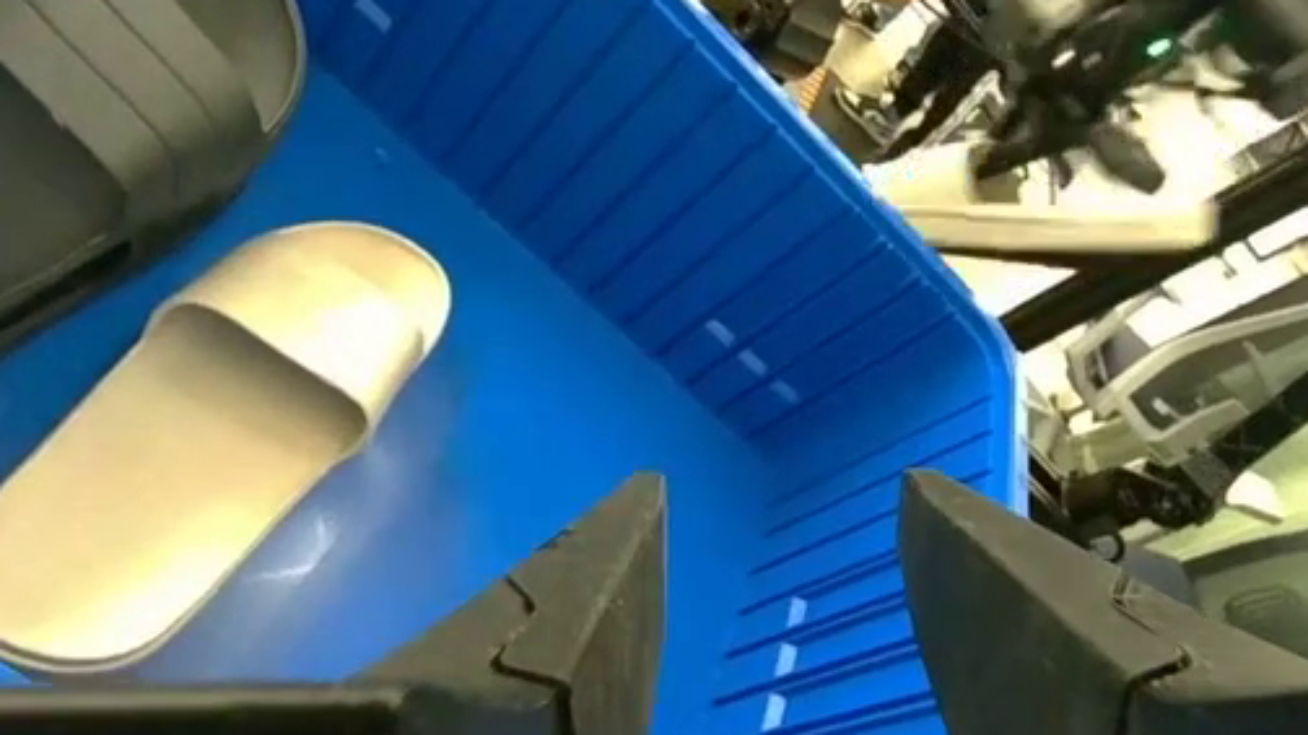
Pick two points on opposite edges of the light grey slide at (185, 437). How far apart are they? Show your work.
True size ≈ 8.9 cm
Endpoints: (114, 366), (274, 526)
Apparent size = √((274 - 114)² + (526 - 366)²) = 226 px
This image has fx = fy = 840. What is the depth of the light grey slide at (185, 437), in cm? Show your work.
Distance from the camera = focal length × true size / apparent size = 840 × 8.9 / 226 = 33.1 cm
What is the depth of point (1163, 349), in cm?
236.5
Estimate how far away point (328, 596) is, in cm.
38.3
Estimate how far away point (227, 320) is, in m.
0.357
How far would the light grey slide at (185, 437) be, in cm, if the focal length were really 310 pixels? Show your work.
Distance from the camera = focal length × true size / apparent size = 310 × 8.9 / 226 = 12.2 cm
